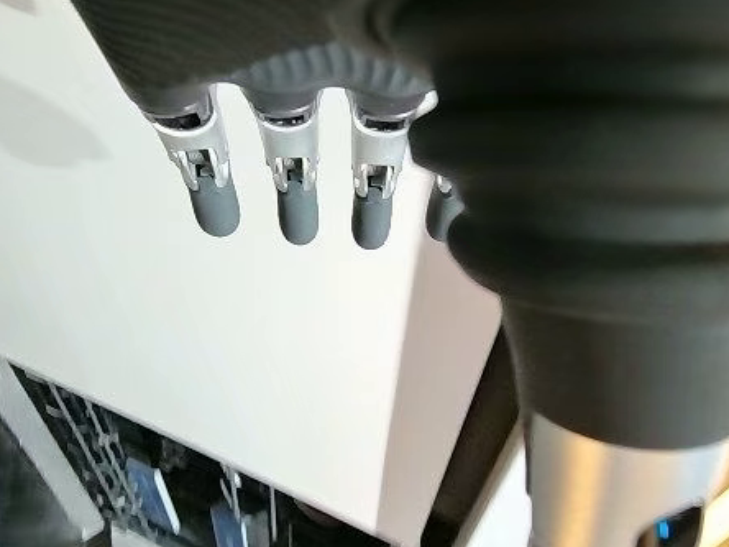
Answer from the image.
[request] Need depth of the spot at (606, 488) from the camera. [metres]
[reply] 0.064 m
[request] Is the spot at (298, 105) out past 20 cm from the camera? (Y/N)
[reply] N
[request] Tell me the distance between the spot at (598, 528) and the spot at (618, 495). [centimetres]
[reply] 0.7 cm
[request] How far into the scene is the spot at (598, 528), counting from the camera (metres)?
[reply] 0.067 m
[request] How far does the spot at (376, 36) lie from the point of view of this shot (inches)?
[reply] 2.5 in
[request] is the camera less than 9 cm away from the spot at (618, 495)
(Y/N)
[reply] Y
